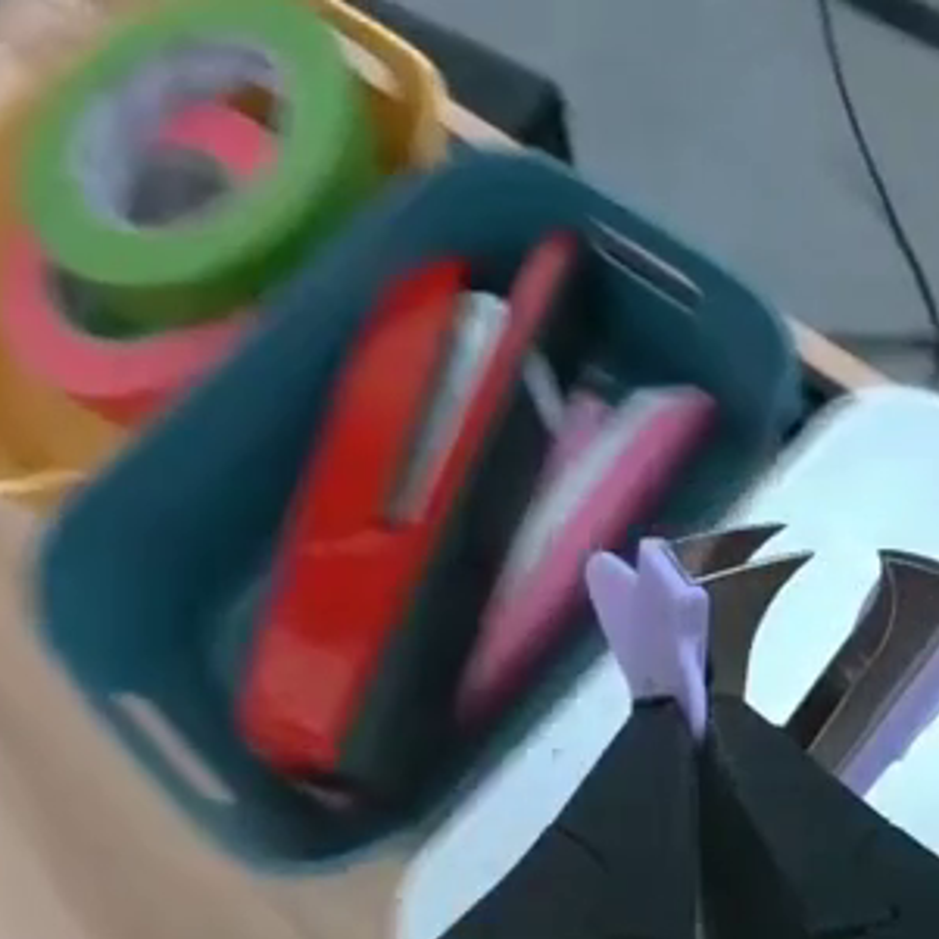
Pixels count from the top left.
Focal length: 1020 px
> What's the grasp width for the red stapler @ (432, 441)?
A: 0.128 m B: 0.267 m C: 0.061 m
C
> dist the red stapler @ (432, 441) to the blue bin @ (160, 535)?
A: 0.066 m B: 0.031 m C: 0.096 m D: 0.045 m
C
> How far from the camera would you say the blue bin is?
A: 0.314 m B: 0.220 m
A
